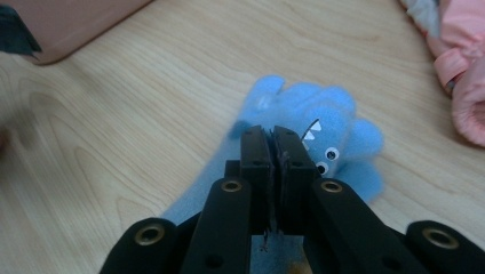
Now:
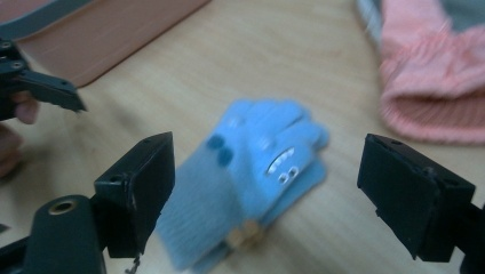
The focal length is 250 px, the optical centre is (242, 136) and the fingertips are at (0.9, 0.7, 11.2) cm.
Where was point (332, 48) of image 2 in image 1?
[366, 32]
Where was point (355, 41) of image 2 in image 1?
[394, 25]
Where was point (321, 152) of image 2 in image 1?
[375, 156]
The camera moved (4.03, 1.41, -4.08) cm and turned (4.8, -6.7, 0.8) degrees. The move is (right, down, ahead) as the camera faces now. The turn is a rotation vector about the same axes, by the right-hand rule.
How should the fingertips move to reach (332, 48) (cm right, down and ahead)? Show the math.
Same point in image 1: (366, 32)
Lens distortion: small
Without the rotation = (366, 32) rotated by (-4.8, 6.7, -0.8) degrees = (399, 48)
Disparity in x = 399 − 332 = 67 px
Pixels from centre = 399 − 242 = 157 px
Depth = (focal length × move right − pixels from centre × move ahead) ÷ disparity = (250 × 4.03 − 157 × (-4.08)) ÷ 67 = (1007.5 − (-640.56)) ÷ 67 = 1648.06 ÷ 67 = 24.6 cm
Right of the camera ≈ 9.0 cm
Down from the camera ≈ -8.8 cm
Offset = (right, down, depth) − fingertips = (9.0, -8.8, 24.6) − (0.9, 0.7, 11.2) = (8.1, -9.5, 13.4) cm
Between the fingers? no
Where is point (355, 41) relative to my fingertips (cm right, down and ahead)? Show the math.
Same point in image 1: (394, 25)
Lens distortion: small
Without the rotation = (394, 25) rotated by (-4.8, 6.7, -0.8) degrees = (429, 39)
Disparity in x = 429 − 355 = 74 px
Pixels from centre = 429 − 242 = 187 px
Depth = (focal length × move right − pixels from centre × move ahead) ÷ disparity = (250 × 4.03 − 187 × (-4.08)) ÷ 74 = (1007.5 − (-762.96)) ÷ 74 = 1770.46 ÷ 74 = 23.9 cm
Right of the camera ≈ 10.9 cm
Down from the camera ≈ -9.2 cm
Offset = (right, down, depth) − fingertips = (10.9, -9.2, 23.9) − (0.9, 0.7, 11.2) = (10.0, -9.9, 12.7) cm
Between the fingers? no
